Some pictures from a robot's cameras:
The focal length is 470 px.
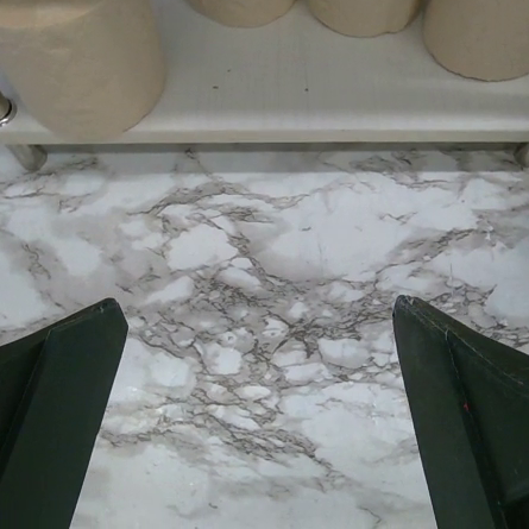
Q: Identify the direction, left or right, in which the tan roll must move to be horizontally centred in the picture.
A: right
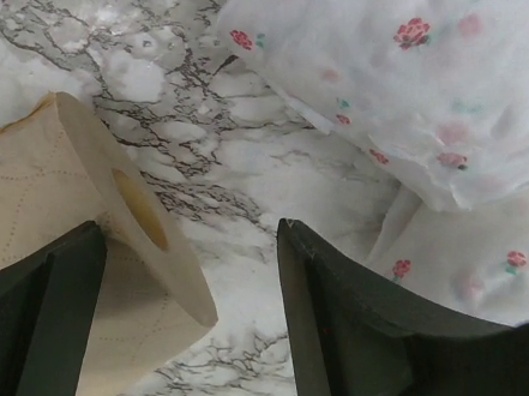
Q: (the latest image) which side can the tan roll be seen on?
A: left
